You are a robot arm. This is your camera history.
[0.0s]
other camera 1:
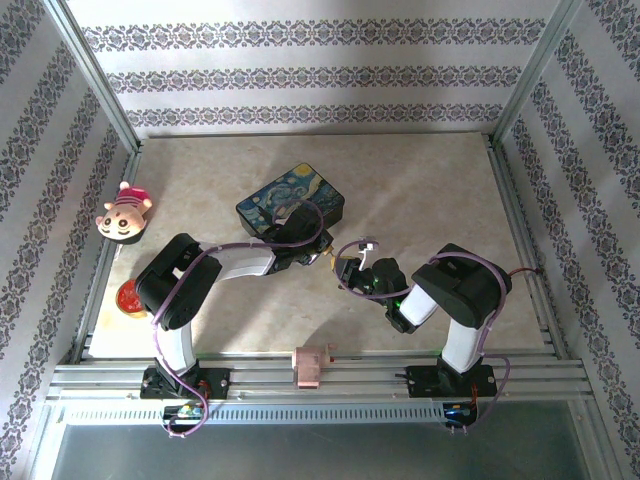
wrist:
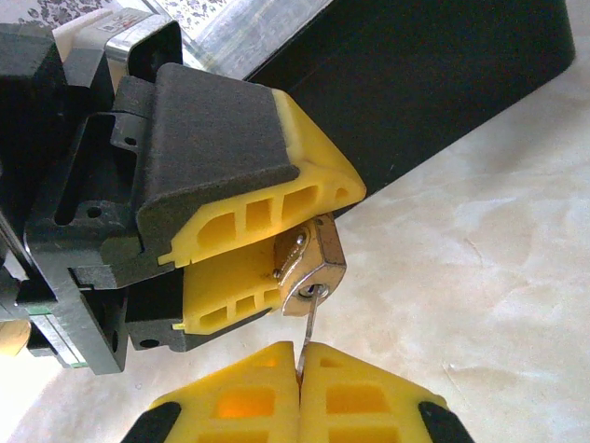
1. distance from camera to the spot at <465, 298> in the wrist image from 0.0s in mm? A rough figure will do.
127 mm.
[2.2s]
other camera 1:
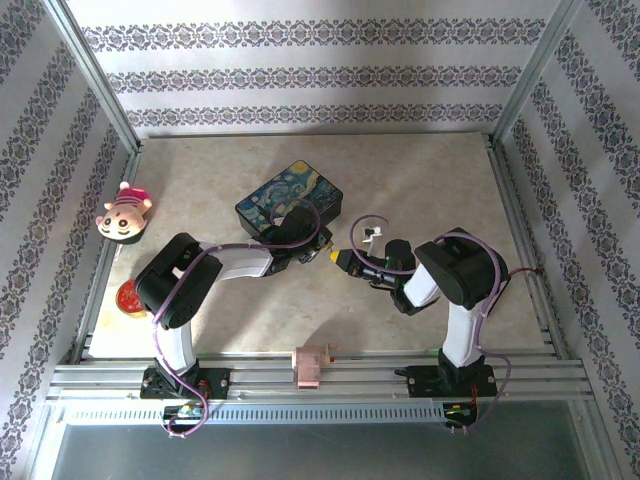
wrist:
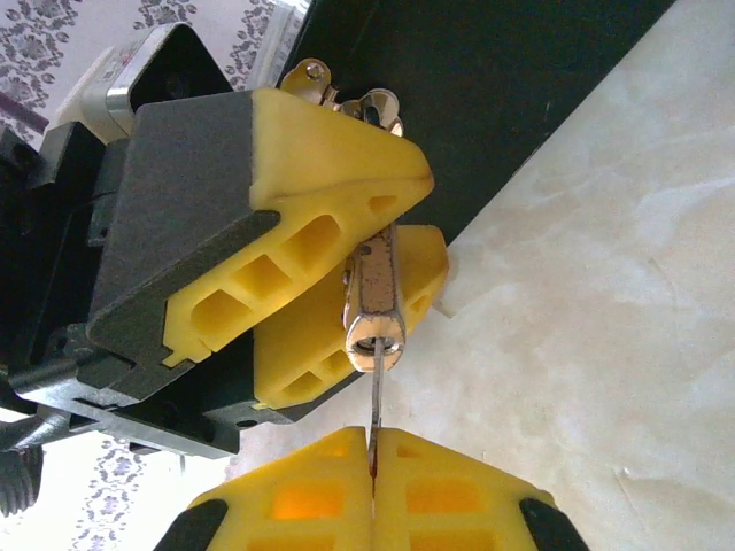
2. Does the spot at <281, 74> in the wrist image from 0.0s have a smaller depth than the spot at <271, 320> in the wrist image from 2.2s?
Nope.
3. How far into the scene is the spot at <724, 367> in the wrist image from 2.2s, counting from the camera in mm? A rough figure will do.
86 mm.
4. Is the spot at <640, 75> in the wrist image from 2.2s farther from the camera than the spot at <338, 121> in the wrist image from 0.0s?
Nope.
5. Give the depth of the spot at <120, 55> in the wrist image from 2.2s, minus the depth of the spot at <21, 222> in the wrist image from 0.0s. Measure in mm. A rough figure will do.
75 mm.
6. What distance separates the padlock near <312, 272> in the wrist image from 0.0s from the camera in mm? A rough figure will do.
100 mm.
